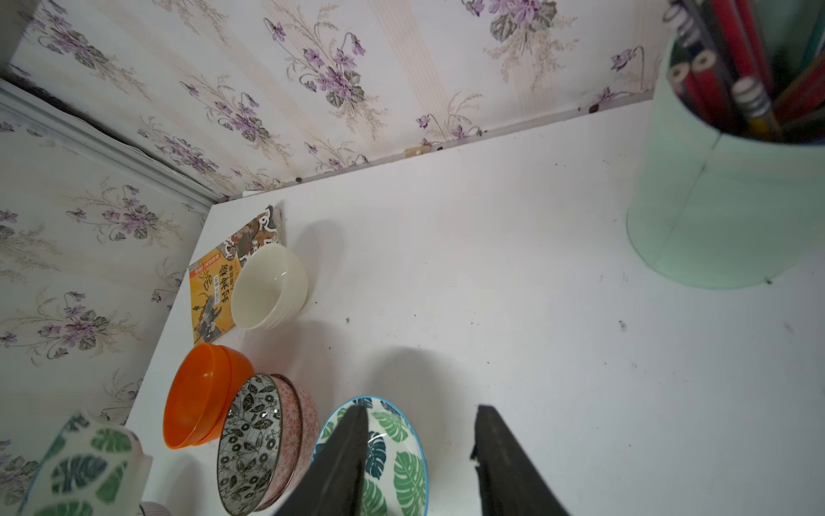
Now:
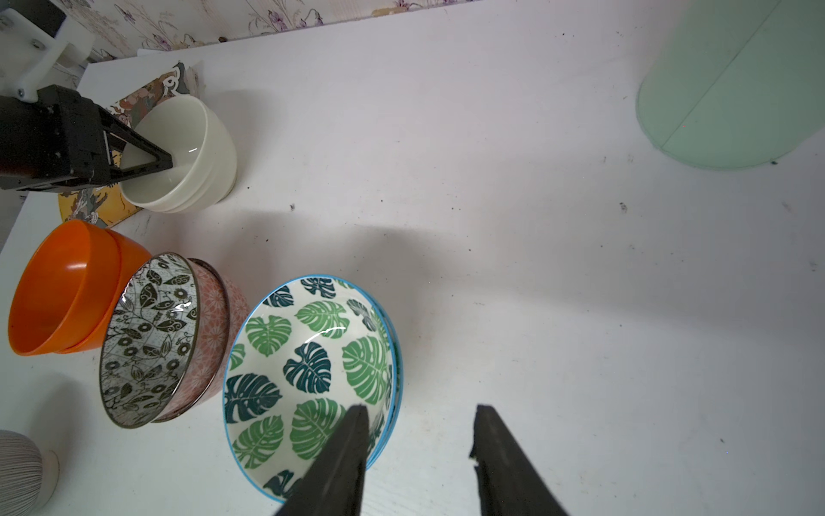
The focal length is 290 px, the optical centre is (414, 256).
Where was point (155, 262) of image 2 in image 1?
[253, 379]
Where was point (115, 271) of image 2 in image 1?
[228, 379]
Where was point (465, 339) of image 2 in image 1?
hidden
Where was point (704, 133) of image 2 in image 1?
[681, 266]
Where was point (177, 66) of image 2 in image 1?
[268, 208]
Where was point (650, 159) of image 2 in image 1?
[644, 278]
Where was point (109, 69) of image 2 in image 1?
[224, 209]
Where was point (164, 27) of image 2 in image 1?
[260, 176]
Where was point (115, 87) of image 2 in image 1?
[228, 225]
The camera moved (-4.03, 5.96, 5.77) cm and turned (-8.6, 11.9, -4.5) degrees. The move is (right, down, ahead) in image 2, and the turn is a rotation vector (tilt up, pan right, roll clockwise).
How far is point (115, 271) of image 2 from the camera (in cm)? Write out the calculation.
Match in image 1: (228, 379)
Lens distortion: small, but non-square pixels can throw off triangulation
Estimated depth ≈ 25.6 cm
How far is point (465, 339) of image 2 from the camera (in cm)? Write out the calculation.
Match in image 1: hidden, so can't triangulate
Estimated depth ≈ 22.1 cm
